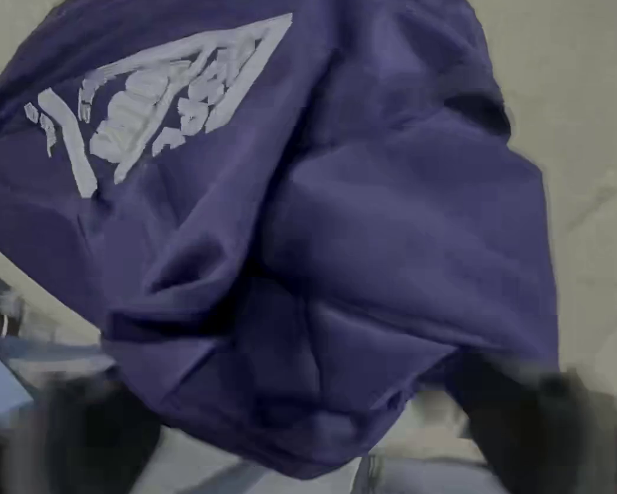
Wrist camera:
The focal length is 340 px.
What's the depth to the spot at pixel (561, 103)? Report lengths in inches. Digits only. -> 7.3
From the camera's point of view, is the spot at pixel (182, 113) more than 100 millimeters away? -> yes
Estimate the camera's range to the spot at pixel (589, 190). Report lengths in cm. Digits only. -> 16.7
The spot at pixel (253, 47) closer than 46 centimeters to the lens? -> yes
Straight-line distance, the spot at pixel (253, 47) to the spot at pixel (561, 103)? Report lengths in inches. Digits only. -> 9.0
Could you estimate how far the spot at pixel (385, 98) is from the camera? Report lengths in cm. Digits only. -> 17.5
